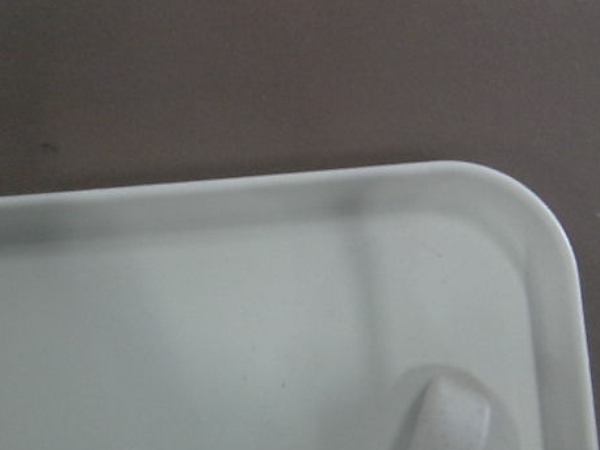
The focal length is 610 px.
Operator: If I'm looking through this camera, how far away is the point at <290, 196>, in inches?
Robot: 6.5in
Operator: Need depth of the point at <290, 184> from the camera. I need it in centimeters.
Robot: 16.4cm
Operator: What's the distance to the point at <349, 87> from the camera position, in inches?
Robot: 6.9in
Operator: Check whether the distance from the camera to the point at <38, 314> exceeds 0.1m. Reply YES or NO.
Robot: YES
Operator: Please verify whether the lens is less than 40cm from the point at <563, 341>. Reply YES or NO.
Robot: YES
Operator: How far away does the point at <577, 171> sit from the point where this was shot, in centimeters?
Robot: 17.2cm
